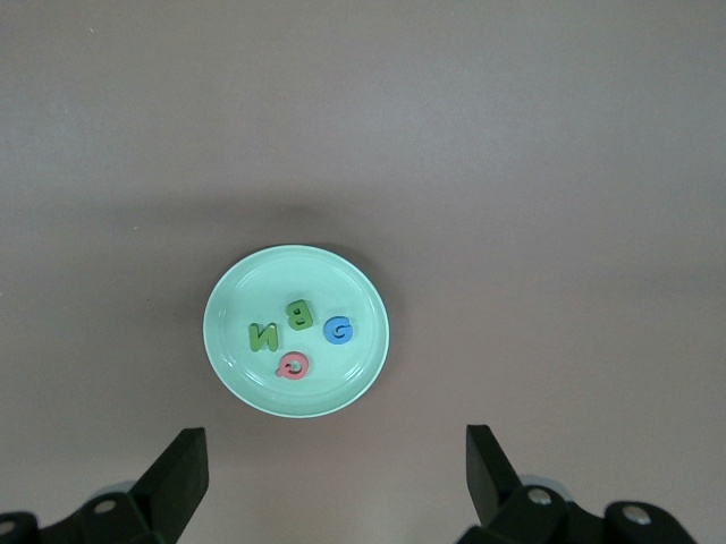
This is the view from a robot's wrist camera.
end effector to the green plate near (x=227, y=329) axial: 31.8 centimetres.
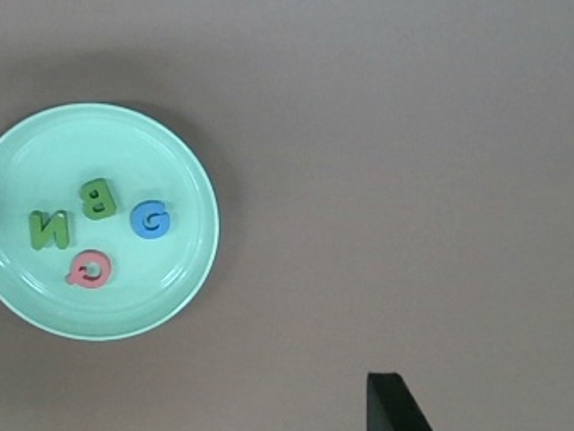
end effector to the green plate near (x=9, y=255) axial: 36.9 centimetres.
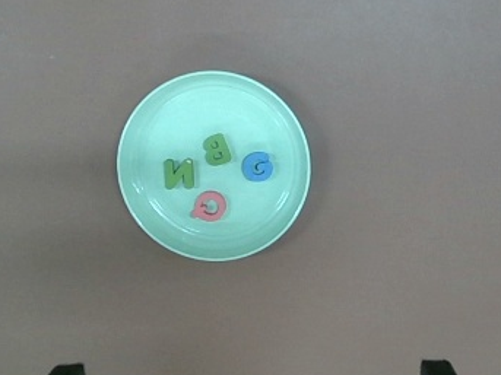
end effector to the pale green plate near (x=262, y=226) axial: 43.7 centimetres.
